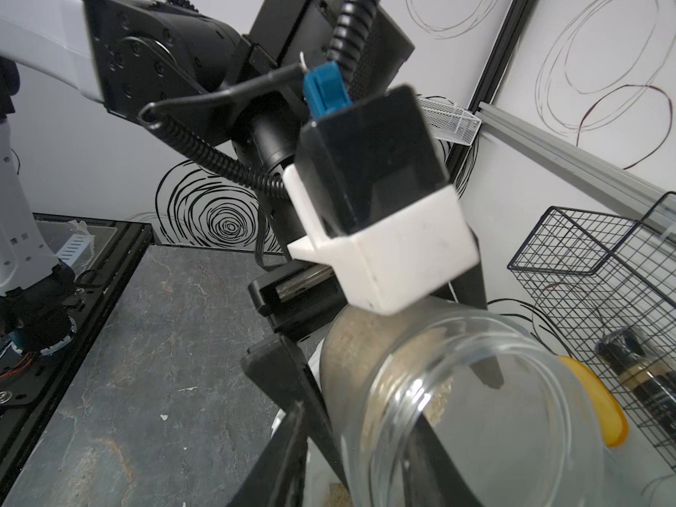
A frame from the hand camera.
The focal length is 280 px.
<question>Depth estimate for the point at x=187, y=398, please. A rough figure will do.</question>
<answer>0.45 metres</answer>
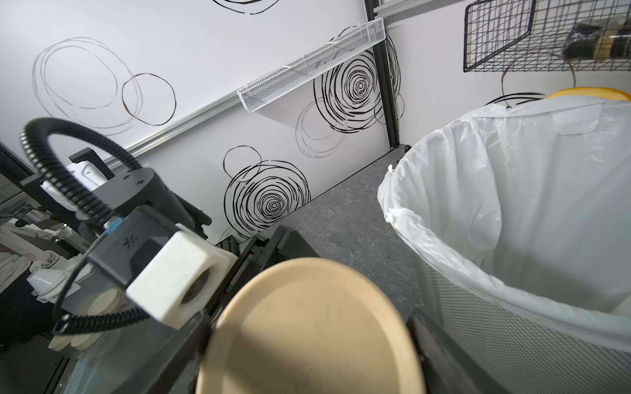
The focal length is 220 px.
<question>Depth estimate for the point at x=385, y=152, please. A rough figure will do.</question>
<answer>0.92 metres</answer>
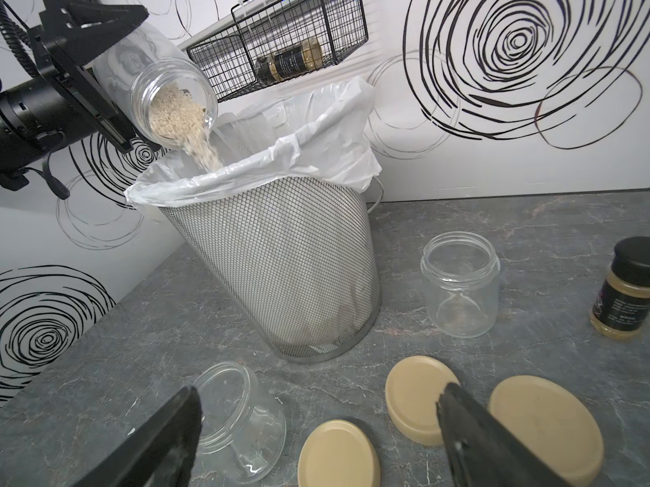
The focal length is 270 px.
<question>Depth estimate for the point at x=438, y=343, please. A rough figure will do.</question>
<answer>0.36 metres</answer>
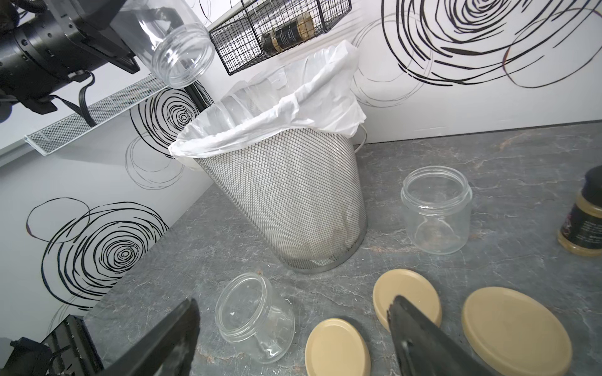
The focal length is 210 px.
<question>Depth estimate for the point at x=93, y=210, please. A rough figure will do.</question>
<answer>0.64 metres</answer>
